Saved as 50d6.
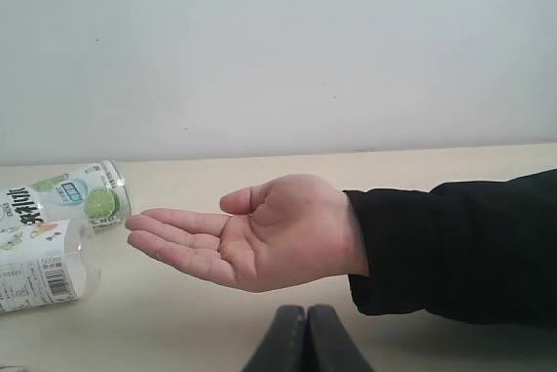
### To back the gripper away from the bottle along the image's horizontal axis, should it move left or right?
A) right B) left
A) right

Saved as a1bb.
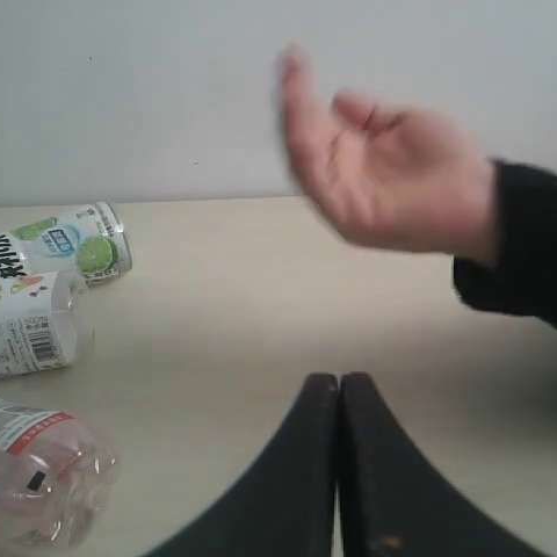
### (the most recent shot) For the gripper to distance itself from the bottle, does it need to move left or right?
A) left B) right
B) right

